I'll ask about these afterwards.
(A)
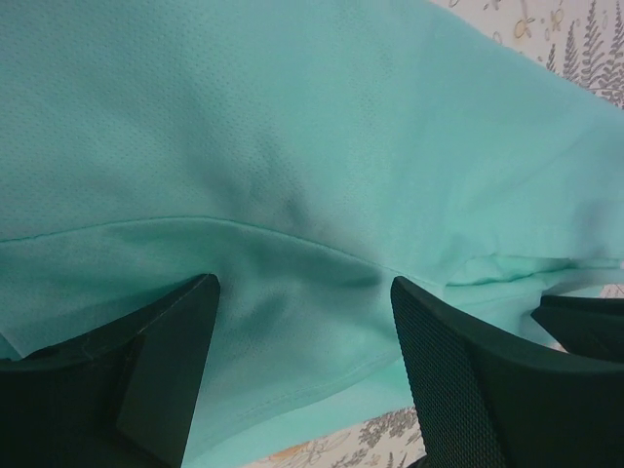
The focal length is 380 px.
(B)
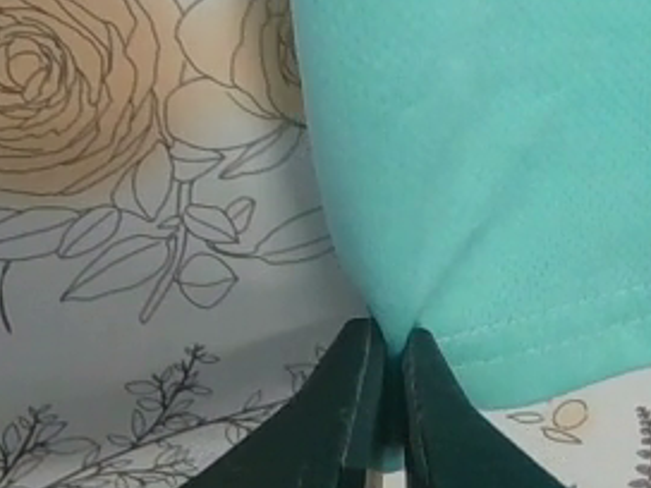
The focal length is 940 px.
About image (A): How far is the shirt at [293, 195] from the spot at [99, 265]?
7.2 centimeters
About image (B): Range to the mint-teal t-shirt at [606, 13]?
14.2 centimeters
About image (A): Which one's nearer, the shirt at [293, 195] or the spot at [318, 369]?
the shirt at [293, 195]
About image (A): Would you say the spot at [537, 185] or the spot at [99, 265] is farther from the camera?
the spot at [537, 185]
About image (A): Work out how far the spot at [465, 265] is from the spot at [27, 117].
22.9 centimeters
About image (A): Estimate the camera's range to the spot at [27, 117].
10.1 centimeters
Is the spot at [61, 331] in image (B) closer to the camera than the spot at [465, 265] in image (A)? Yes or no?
yes
